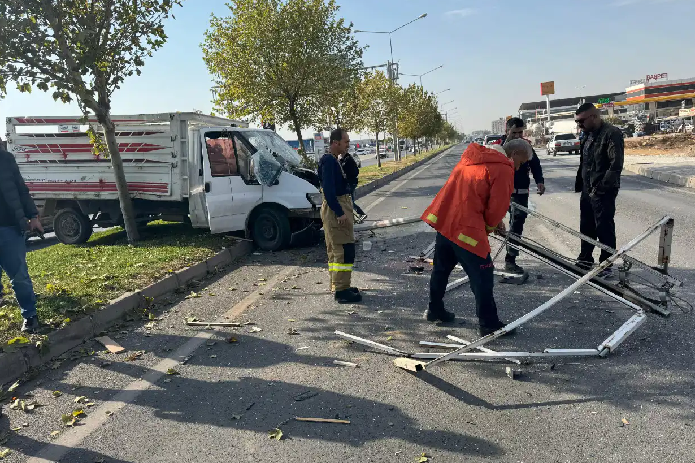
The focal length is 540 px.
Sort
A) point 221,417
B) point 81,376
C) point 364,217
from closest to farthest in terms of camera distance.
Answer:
1. point 221,417
2. point 81,376
3. point 364,217

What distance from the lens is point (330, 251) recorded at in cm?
614

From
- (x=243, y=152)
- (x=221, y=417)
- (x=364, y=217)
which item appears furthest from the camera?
(x=364, y=217)

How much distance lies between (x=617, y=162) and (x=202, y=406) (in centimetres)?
496

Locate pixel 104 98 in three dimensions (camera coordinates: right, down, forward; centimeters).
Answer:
(-425, -232, 925)

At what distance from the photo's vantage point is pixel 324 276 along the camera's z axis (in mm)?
7260

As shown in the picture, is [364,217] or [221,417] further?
[364,217]

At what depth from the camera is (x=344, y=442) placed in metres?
3.15

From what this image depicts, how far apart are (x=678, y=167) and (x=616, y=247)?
14819mm

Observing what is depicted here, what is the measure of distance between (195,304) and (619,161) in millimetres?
5072

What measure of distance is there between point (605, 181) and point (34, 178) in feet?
33.9

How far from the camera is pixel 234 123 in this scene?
35.9 feet

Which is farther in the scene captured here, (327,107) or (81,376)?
(327,107)

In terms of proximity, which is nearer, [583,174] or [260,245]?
[583,174]

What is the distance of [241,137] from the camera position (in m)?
9.11

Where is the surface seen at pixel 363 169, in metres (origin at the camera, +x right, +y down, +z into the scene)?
(1.03, -3.99, 34.70)

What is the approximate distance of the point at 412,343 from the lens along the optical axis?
4.59m

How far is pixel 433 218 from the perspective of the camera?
4.73 meters

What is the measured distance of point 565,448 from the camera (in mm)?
2975

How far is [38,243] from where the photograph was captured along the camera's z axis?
42.7 feet

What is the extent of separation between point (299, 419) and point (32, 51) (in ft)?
25.2

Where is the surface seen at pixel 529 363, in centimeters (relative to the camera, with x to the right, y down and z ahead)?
(138, 100, 411)

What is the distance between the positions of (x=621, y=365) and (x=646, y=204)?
31.9 ft
